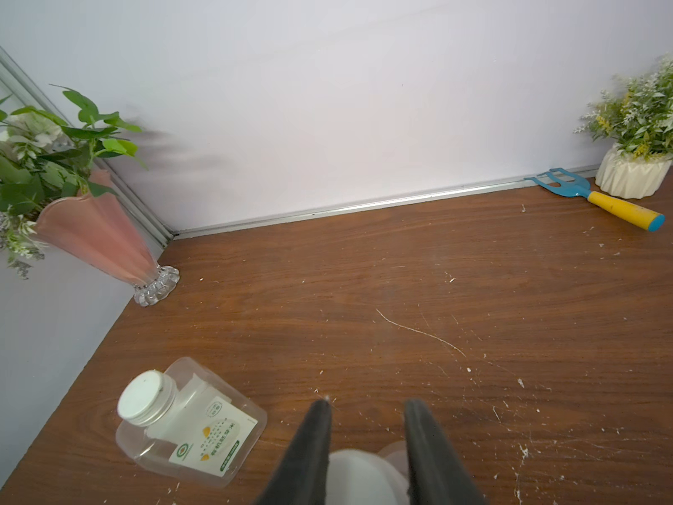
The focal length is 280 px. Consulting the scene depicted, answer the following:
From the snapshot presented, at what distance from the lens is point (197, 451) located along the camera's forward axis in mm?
292

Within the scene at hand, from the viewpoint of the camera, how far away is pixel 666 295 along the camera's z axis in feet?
1.08

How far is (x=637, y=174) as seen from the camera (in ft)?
1.38

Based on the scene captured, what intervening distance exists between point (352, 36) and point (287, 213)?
1.187 feet

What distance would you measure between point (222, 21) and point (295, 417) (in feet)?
1.83

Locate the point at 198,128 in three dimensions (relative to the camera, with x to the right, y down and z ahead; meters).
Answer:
(-0.269, -0.229, 0.580)

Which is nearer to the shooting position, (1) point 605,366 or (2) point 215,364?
(1) point 605,366

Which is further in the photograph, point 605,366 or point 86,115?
point 86,115

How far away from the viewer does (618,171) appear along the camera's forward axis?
17.14 inches

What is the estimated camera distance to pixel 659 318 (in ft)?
1.03

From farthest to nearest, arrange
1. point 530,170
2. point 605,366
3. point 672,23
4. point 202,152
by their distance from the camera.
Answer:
1. point 202,152
2. point 530,170
3. point 672,23
4. point 605,366

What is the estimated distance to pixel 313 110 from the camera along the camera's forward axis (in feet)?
1.73

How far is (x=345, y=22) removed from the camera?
0.43m

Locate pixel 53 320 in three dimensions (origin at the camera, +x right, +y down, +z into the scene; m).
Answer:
(-0.477, 0.108, 0.513)

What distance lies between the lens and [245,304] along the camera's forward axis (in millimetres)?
513

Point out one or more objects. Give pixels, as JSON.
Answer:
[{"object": "white bottle cap", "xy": [357, 478]}]

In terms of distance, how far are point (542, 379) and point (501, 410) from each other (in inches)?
2.40

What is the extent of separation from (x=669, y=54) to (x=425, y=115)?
1.187 feet
